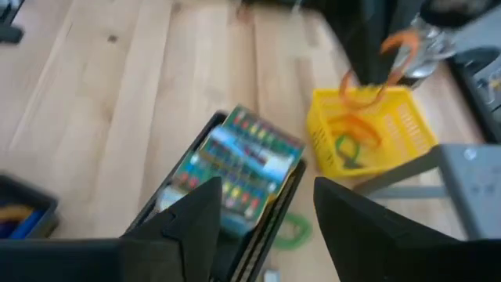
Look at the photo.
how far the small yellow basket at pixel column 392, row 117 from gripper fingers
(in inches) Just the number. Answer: 13.2
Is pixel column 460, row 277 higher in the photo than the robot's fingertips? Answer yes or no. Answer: No
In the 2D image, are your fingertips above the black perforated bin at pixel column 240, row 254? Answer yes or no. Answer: Yes
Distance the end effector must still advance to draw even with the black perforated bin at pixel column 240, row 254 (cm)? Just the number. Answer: 10.9
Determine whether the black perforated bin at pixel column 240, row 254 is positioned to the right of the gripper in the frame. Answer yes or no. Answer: No
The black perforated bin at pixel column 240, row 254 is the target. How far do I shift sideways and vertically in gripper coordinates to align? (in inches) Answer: left: 0.7, down: 5.7
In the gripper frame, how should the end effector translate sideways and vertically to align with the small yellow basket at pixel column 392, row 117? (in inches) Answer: right: 7.9, down: 1.5
